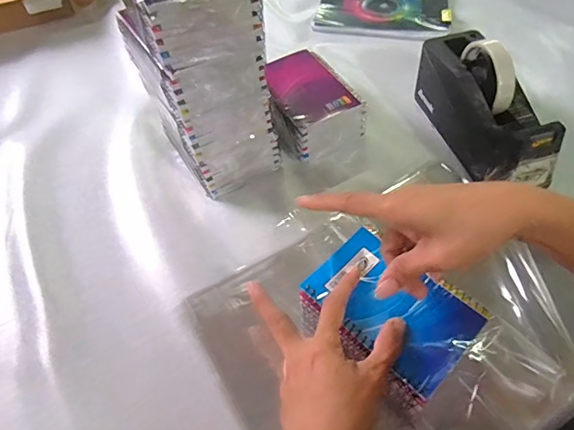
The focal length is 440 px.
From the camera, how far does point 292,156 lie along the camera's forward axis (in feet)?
1.796

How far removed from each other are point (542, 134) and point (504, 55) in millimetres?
92

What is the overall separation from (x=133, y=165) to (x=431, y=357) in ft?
1.320

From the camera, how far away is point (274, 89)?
53.4 cm

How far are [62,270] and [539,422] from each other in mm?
454

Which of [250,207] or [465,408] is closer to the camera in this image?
[465,408]

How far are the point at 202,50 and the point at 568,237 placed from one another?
31.2cm

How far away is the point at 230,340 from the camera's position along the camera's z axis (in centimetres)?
41.6

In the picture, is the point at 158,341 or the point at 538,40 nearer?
the point at 158,341

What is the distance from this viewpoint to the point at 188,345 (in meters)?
0.406

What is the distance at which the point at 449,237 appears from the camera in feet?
0.920

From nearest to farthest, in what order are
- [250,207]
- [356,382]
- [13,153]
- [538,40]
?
[356,382] < [250,207] < [13,153] < [538,40]

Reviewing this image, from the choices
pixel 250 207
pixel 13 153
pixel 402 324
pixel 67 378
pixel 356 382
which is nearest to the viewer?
pixel 356 382

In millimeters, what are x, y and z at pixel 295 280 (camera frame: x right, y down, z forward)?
(10, 64, 440)

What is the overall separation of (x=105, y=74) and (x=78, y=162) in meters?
0.165

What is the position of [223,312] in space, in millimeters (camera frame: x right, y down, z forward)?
(-57, 91, 428)

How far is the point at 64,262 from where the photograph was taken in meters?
0.474

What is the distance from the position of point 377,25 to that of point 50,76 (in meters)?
0.492

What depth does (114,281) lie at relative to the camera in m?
0.463

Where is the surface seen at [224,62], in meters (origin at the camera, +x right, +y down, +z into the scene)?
(-0.054, -0.135, 0.395)

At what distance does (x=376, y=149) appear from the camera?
0.543m

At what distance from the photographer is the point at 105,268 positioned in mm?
471

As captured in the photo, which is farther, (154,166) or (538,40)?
(538,40)
